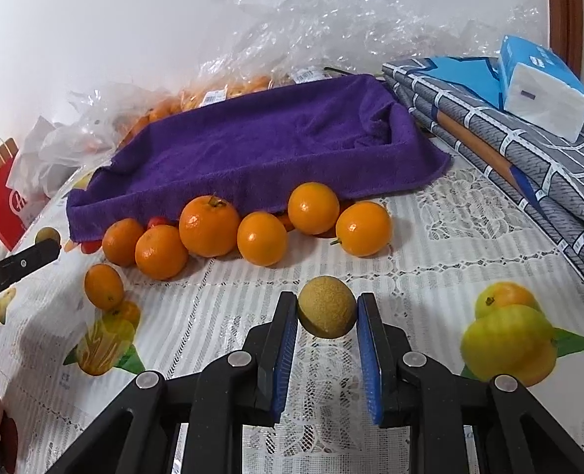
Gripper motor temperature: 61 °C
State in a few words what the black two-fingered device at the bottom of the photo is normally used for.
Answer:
Gripping and picking up objects
If I'm looking through this camera, how far away is the tissue pack at x=543, y=86? Reply in plain English.
Answer:
From where the picture was taken, the tissue pack at x=543, y=86 is about 18 cm away.
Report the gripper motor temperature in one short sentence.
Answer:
The gripper motor temperature is 61 °C.
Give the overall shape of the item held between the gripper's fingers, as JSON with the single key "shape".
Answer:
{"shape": "round"}
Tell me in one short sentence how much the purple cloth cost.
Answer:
I can't tell from the photo how much the purple cloth cost.
